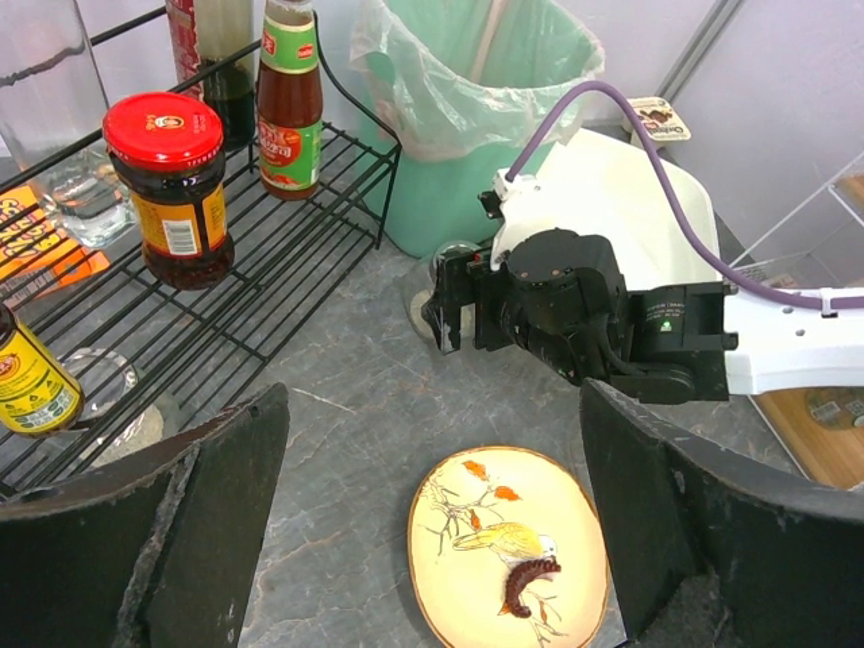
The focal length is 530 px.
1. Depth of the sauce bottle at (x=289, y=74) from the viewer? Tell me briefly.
Depth: 390mm.
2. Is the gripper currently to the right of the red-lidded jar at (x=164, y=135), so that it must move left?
yes
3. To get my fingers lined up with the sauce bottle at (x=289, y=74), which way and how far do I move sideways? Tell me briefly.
108mm left, roughly.
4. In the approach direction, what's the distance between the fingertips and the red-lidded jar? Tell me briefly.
208mm more.
